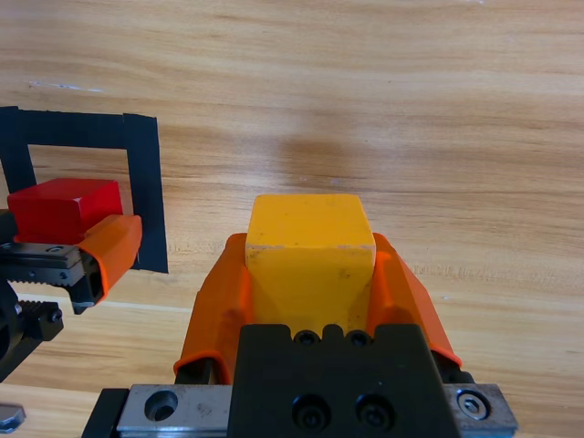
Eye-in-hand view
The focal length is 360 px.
Let me know whether the tape square located at [146, 182] is farther from the camera than 10 cm.
yes
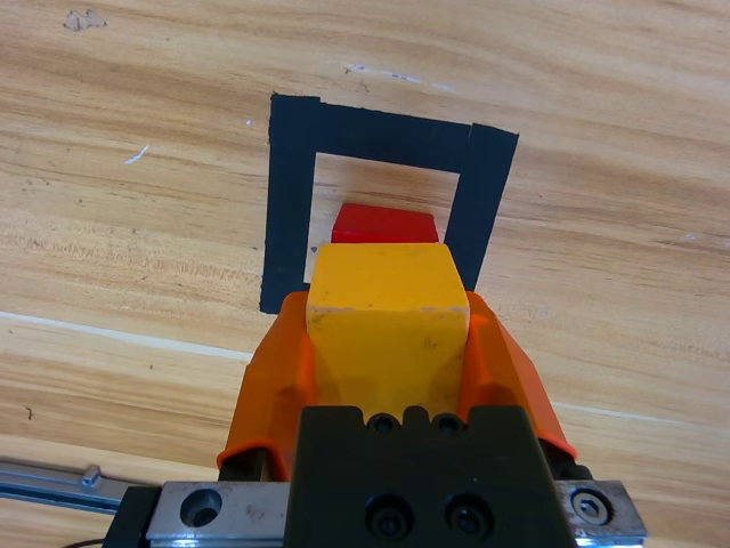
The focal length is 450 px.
Let me know whether the yellow cube located at [384, 314] is farther from the camera than 8 cm.
yes
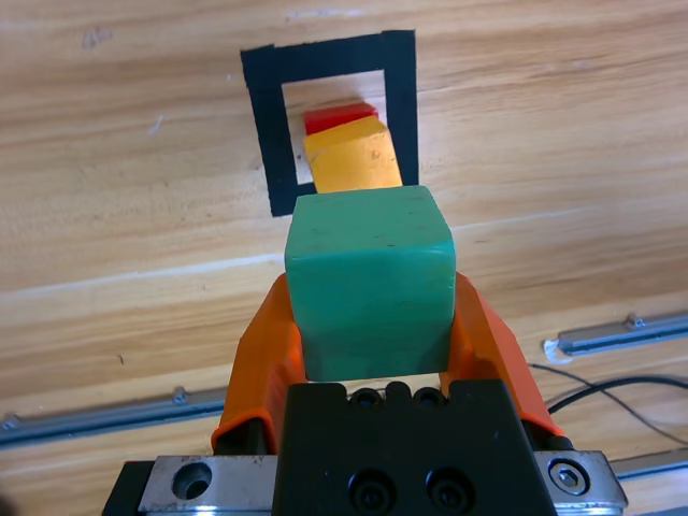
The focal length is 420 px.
Let me know whether the point at [138, 153] is farther from the camera than 10 cm.
yes
